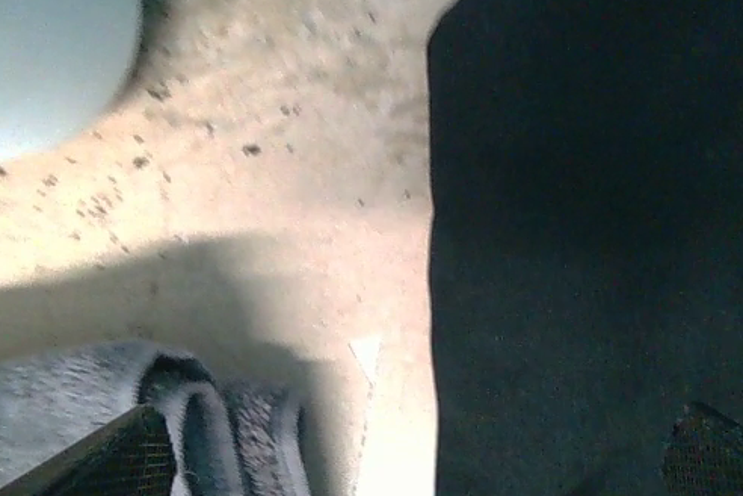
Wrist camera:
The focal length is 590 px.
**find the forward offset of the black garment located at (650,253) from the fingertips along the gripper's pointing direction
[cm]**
roughly 7.5 cm

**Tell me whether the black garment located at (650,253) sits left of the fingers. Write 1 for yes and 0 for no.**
0

